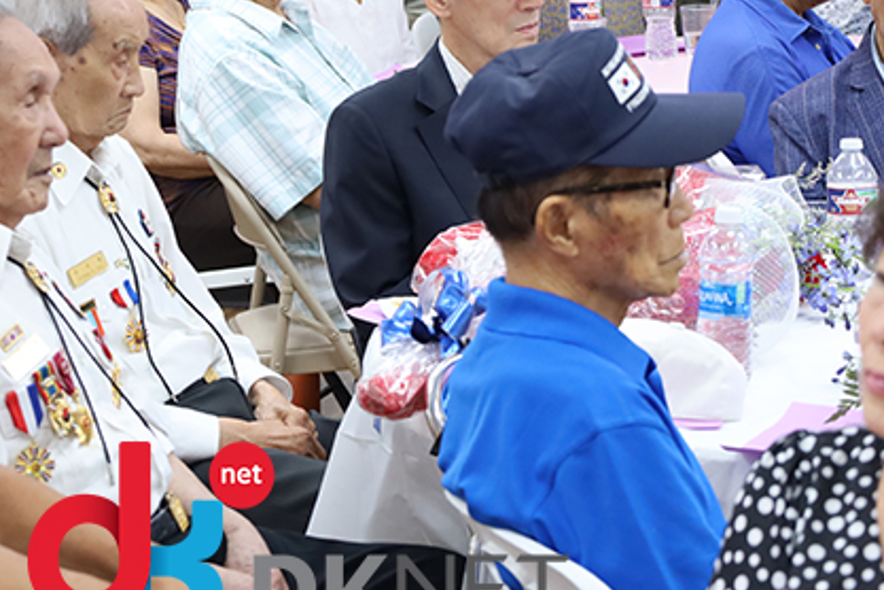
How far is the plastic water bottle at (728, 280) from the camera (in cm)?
242.0
